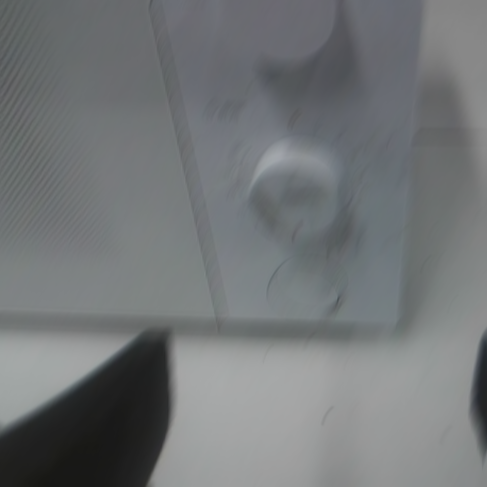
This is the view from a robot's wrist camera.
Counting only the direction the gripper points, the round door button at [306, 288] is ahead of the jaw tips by 0.134 m.
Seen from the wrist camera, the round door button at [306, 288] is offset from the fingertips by 0.005 m to the left.
